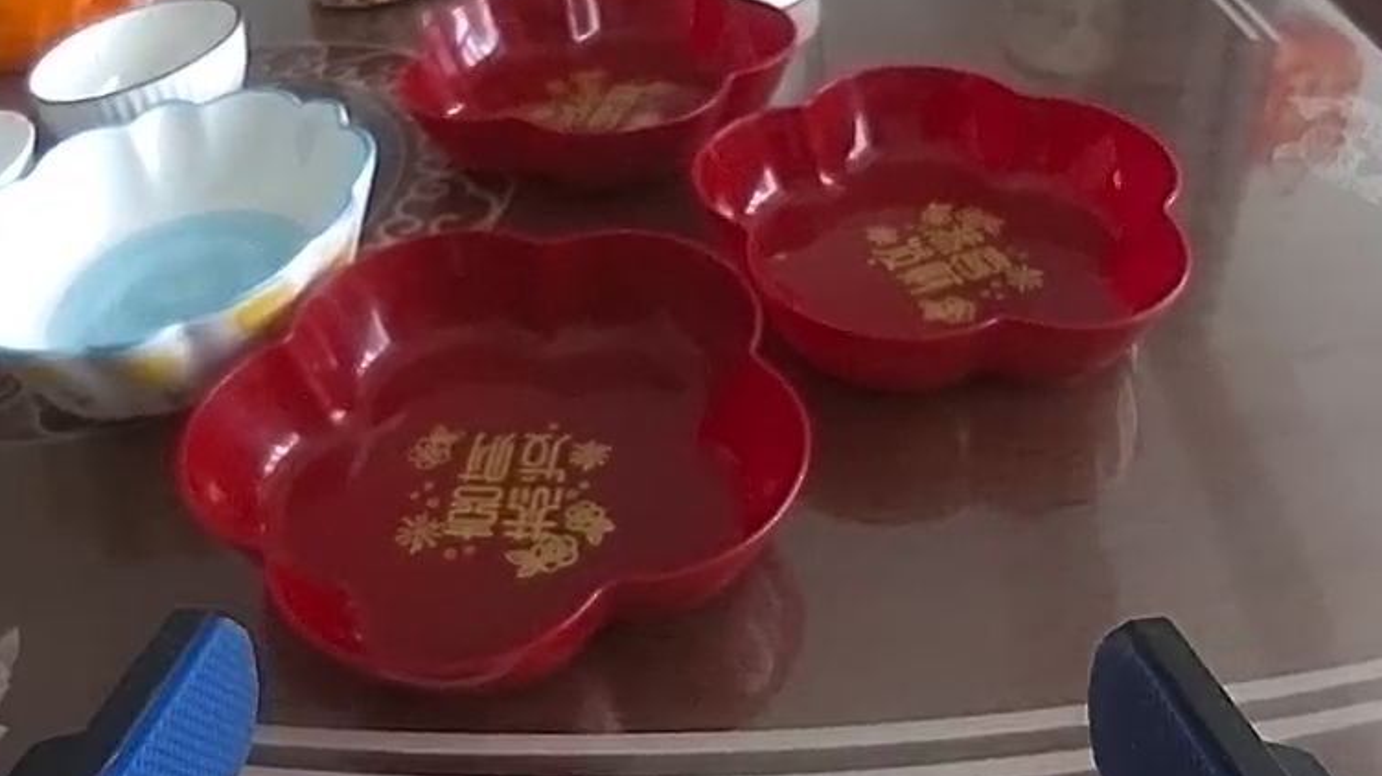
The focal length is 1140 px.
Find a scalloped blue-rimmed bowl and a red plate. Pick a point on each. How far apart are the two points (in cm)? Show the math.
Scalloped blue-rimmed bowl: at (159, 243), depth ≈ 44.5 cm
Red plate: at (495, 442), depth ≈ 34.7 cm
Offset in the image plane ≈ 17.4 cm
Depth offset = 44.5 - 34.7 = 9.8 cm
Distance = √(offset in the image plane² + depth offset²) = √(17.4² + 9.8²) = 20.0 cm
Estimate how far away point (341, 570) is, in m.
0.310
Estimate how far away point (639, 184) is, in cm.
46.8
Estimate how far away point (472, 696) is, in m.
0.282
